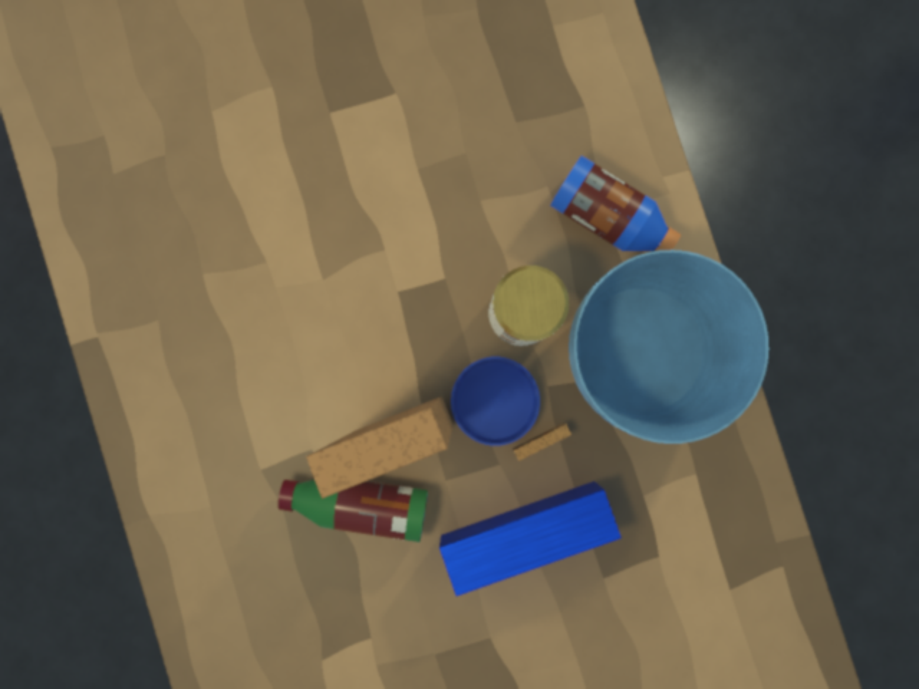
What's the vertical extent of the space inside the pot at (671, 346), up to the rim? approximately 4.4 inches
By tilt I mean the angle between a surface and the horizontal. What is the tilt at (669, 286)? approximately 68°
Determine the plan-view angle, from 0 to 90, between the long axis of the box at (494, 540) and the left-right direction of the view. approximately 19°
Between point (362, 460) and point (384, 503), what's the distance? approximately 8.0 inches
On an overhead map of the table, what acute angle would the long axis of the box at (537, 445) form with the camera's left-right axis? approximately 27°
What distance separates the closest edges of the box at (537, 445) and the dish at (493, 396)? approximately 0.3 inches
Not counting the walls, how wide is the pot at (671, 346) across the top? approximately 6.5 inches
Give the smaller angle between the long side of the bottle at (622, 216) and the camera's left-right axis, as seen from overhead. approximately 32°
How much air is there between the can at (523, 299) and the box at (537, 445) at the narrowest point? approximately 3.4 inches
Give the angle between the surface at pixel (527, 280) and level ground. approximately 0°
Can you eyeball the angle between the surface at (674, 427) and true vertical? approximately 10°
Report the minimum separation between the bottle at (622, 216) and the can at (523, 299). approximately 2.8 inches
